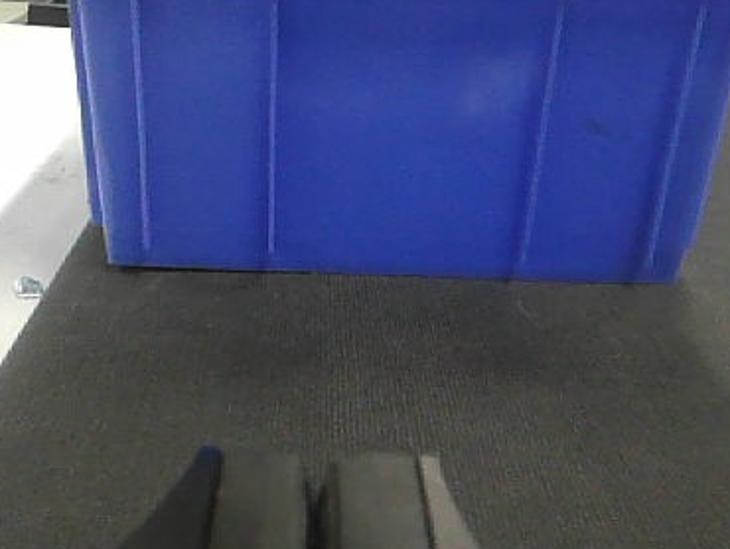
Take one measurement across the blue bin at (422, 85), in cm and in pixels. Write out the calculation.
Actual size ≈ 31.7 cm
Opposite edges: (79, 74), (728, 96)
Size in the image = √((728 − 79)² + (96 − 74)²) = 649 px
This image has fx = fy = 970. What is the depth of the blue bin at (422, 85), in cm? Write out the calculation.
Depth = focal length × actual size / size in the image = 970 × 31.7 / 649 = 47.4 cm
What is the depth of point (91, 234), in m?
0.570
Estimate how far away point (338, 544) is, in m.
0.095
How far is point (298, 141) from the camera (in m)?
0.484
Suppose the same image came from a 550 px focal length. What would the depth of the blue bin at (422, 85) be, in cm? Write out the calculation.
Depth = focal length × actual size / size in the image = 550 × 31.7 / 649 = 26.9 cm
